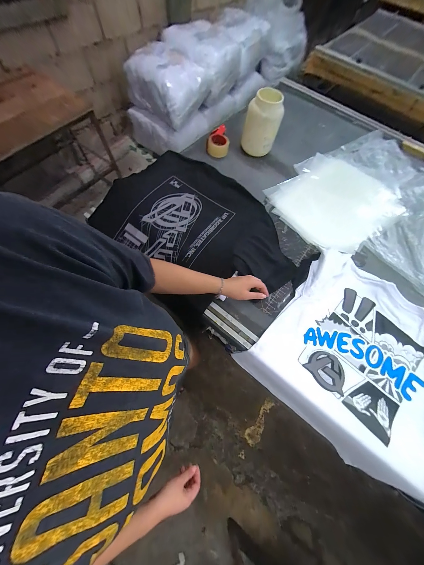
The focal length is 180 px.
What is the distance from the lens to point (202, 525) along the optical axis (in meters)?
1.067

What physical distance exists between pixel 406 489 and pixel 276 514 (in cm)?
95.8

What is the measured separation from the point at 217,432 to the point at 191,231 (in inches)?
50.61

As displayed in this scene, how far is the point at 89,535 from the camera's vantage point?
0.593 feet

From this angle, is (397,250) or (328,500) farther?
(328,500)

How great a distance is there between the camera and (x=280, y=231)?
2.632 feet

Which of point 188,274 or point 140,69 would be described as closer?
point 188,274

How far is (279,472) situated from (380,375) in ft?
3.429

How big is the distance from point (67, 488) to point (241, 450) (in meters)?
1.388

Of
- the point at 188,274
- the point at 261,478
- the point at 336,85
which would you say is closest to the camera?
the point at 188,274

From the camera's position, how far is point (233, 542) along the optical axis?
0.872 meters

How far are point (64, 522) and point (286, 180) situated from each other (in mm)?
1180

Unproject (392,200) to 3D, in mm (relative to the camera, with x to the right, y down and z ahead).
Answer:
(884, -402, 898)

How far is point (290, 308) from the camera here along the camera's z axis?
2.167ft

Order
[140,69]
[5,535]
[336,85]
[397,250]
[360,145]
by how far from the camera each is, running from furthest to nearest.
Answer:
[336,85] → [140,69] → [360,145] → [397,250] → [5,535]

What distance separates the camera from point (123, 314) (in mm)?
226

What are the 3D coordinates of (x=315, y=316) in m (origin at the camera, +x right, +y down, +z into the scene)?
(0.368, 0.122, 0.648)

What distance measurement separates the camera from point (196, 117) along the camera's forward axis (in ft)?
5.342

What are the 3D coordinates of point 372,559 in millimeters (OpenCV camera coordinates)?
(864, 1494, 987)

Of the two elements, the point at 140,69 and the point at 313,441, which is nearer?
the point at 313,441

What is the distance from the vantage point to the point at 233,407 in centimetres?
126.1

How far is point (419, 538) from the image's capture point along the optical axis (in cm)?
92.3

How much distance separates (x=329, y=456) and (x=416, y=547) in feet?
1.514
